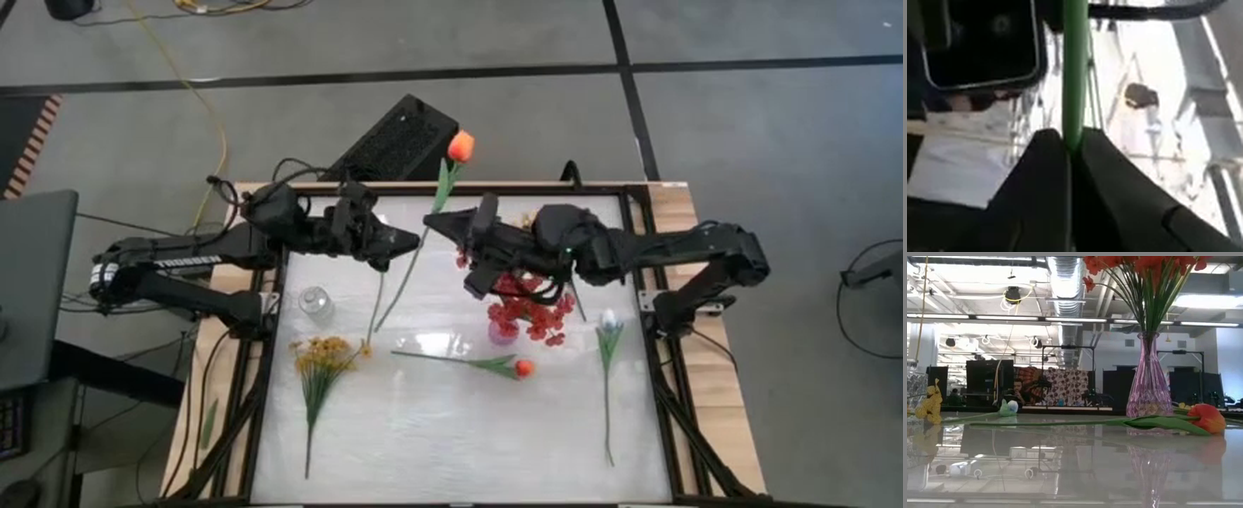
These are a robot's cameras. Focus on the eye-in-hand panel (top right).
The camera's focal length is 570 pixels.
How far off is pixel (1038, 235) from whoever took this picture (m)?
The camera is 0.067 m from pixel (1038, 235).
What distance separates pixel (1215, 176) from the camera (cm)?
The depth is 429.0 cm.
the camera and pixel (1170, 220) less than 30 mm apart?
nope
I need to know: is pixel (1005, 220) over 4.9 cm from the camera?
yep
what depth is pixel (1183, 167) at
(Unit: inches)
Around 171.0 in.
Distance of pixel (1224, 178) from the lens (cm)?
Depth: 426.6 cm.
